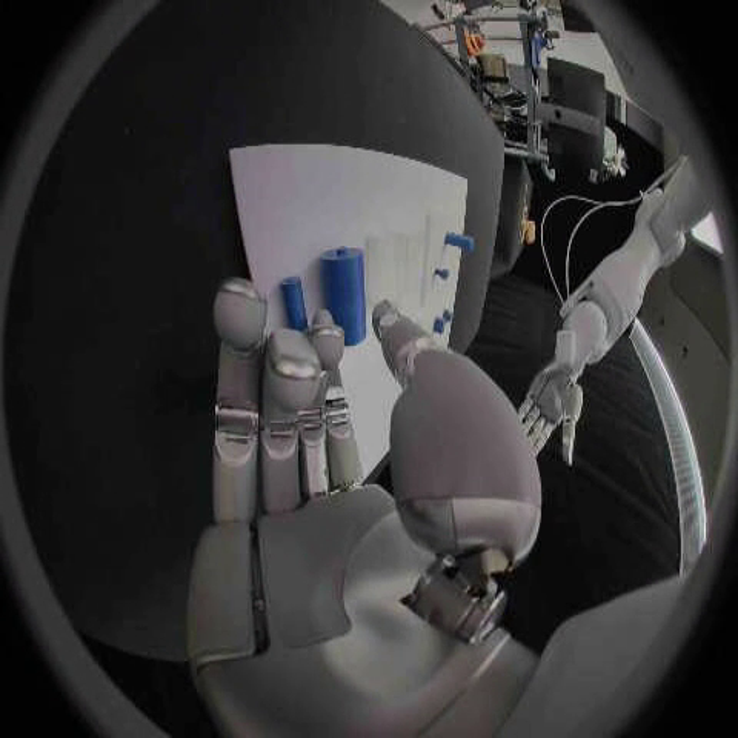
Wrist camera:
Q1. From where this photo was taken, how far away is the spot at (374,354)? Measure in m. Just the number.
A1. 0.243

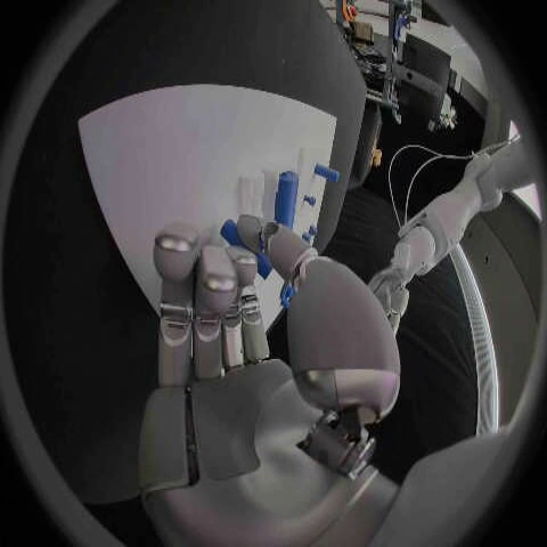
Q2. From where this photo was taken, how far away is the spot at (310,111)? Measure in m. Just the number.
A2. 0.173

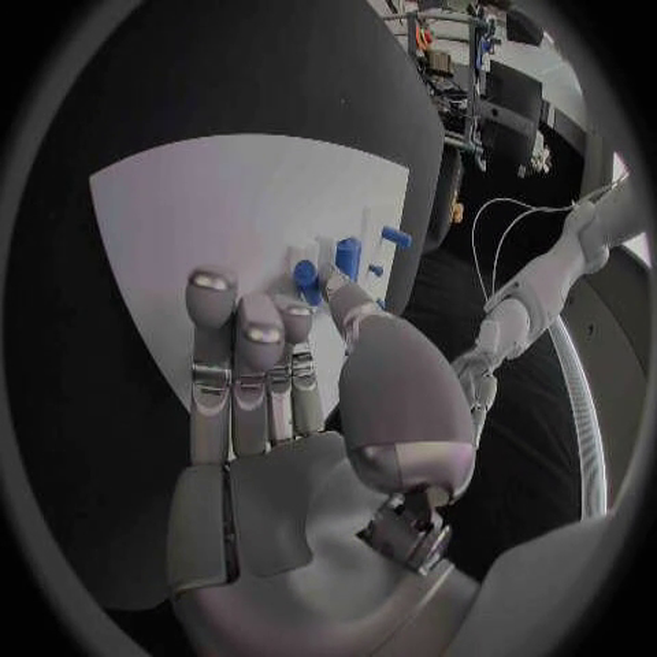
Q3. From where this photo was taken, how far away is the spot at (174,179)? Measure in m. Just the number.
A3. 0.063

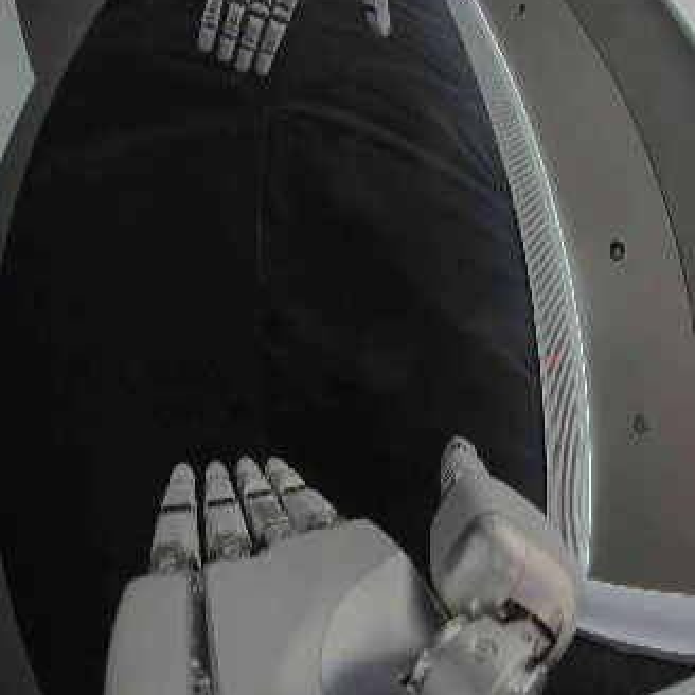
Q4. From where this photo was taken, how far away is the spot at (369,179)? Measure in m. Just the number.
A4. 0.903

